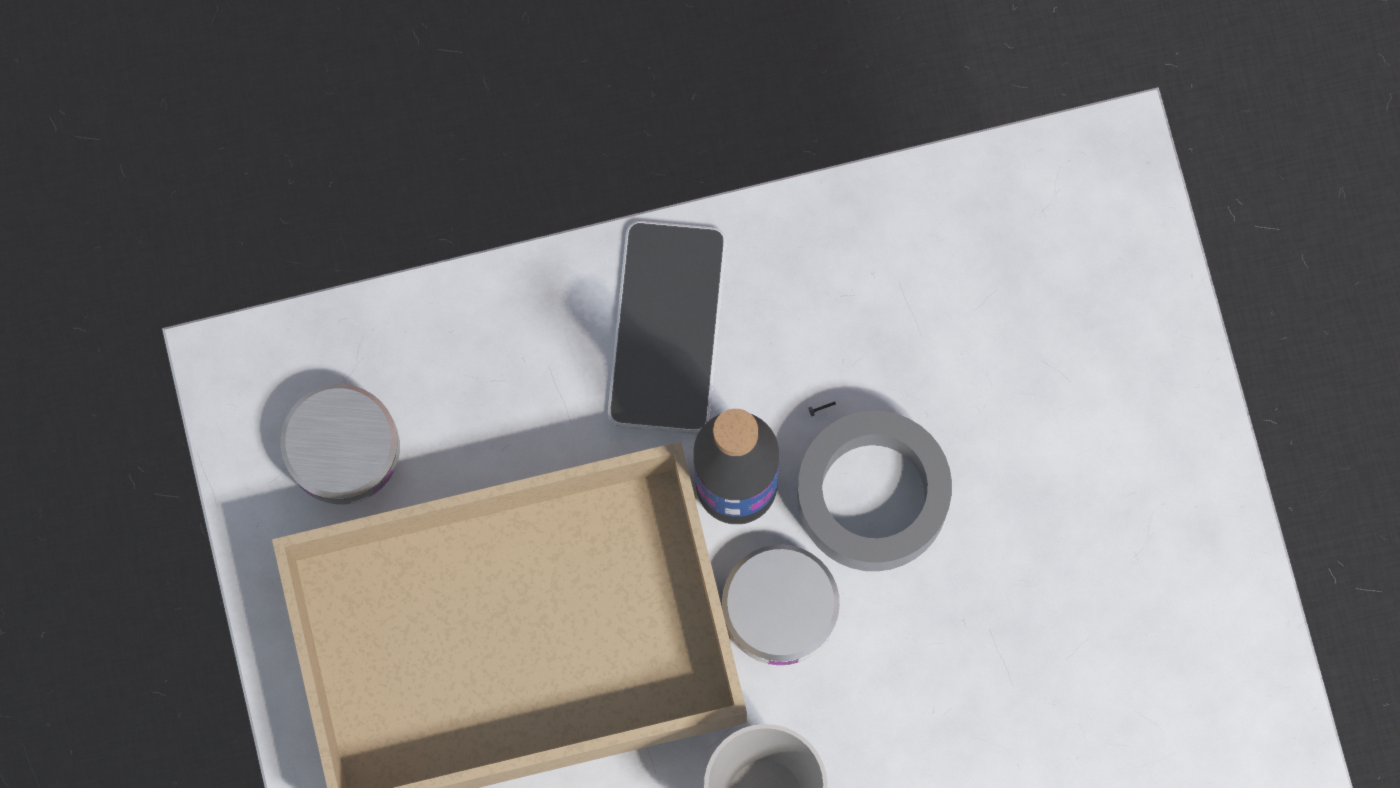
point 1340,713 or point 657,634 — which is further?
point 1340,713

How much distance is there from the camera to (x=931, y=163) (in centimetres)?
279.9

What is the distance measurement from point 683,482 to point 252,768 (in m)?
0.968

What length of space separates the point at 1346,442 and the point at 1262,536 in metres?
0.836

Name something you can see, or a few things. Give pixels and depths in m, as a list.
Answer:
- can (780, 604): 2.705 m
- bottle (736, 467): 2.581 m

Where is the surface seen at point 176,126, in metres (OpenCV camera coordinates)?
(-0.505, -0.258, 3.625)

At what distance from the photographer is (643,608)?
2.738 m

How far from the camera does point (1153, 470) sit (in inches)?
108.45

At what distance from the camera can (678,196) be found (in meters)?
3.606

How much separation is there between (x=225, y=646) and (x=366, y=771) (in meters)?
0.840

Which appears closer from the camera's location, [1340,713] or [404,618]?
[404,618]

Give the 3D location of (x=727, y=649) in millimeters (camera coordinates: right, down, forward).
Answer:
(19, 181, 2659)

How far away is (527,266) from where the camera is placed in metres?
2.788

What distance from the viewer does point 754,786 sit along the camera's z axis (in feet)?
8.898

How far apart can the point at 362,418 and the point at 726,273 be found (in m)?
0.291

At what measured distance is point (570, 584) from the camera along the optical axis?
2.742 meters

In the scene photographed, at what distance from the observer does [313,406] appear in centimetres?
273.6
